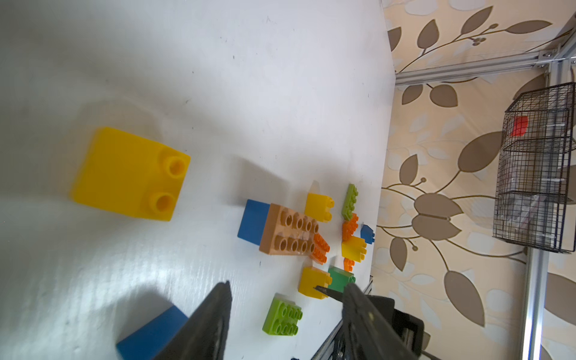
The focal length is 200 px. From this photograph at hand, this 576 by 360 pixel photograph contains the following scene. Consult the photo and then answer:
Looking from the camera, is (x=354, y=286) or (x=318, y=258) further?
(x=318, y=258)

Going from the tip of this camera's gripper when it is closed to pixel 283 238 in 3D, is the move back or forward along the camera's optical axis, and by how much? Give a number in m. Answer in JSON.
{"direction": "forward", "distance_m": 0.045}

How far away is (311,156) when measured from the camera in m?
0.265

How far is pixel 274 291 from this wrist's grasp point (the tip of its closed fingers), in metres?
0.151

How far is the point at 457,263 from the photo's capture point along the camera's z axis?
0.647 meters

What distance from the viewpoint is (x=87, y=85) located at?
0.288ft

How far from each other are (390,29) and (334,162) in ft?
1.640

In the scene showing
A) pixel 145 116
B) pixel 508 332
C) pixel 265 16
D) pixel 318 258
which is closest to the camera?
pixel 145 116

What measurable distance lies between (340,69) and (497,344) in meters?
0.849

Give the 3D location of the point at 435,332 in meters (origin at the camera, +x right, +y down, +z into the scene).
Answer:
(0.487, 0.472, 0.658)

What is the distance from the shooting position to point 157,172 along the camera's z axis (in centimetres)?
8.8

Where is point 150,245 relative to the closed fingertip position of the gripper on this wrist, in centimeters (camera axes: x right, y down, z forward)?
(-7.9, -1.4, 2.1)

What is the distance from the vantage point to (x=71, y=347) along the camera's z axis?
0.093m

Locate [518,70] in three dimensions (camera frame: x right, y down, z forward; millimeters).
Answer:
(712, -314, 618)

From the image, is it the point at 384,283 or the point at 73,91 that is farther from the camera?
the point at 384,283

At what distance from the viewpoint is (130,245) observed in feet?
0.353

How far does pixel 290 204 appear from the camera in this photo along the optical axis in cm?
23.5

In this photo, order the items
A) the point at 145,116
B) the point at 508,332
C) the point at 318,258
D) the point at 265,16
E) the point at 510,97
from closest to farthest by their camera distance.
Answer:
the point at 145,116
the point at 265,16
the point at 318,258
the point at 508,332
the point at 510,97

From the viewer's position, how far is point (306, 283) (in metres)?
0.274

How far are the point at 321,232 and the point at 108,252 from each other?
0.264 m

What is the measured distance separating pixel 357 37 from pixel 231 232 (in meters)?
0.385

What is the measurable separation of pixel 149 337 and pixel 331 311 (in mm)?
368

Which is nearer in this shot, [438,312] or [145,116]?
[145,116]

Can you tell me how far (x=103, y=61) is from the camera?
3.58 inches

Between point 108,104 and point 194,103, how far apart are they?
4.4 centimetres

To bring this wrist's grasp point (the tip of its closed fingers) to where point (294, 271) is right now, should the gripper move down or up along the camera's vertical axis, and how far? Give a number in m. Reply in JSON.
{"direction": "down", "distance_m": 0.061}

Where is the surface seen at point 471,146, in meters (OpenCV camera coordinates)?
(0.605, -0.102, 0.660)
